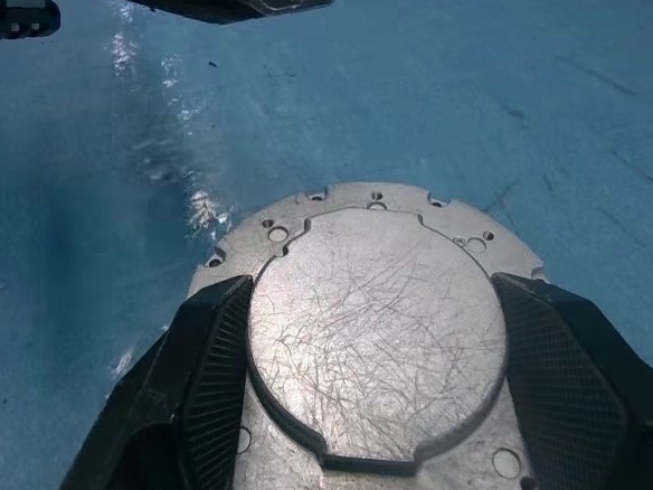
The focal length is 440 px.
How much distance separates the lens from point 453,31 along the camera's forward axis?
0.245 meters

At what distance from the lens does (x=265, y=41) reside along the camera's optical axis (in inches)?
8.98

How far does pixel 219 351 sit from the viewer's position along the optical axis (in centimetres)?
7.9

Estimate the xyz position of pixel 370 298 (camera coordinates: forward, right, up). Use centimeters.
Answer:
(9.8, 1.0, -1.2)

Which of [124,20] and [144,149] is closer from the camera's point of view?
[144,149]

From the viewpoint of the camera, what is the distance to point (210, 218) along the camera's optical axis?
0.528ft

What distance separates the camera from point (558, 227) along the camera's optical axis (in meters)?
0.169

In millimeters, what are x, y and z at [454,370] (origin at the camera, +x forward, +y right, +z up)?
(88, 25, -25)

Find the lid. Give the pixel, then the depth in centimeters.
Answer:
(378, 328), 9.3 centimeters

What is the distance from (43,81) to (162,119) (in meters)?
0.065

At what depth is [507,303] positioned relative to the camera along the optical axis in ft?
0.321

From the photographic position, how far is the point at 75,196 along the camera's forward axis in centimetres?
16.2

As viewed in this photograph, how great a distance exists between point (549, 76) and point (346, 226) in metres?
0.181

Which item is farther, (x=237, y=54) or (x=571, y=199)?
(x=237, y=54)

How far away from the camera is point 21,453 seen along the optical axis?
0.113 meters

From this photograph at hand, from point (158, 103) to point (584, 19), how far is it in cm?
25.2

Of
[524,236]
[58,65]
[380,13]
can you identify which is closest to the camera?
[524,236]
